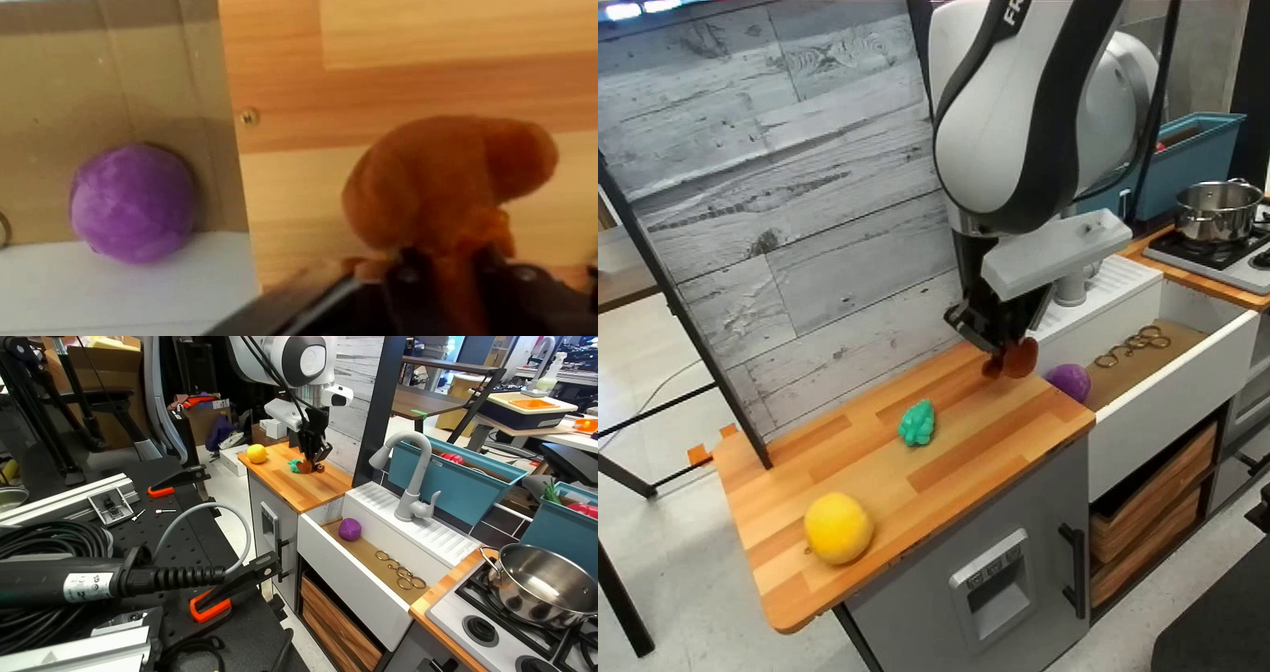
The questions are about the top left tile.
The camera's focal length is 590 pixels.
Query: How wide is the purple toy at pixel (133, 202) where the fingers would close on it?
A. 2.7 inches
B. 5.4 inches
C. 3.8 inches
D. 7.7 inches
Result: A. 2.7 inches
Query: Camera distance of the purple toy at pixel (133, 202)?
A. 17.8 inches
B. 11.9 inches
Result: B. 11.9 inches
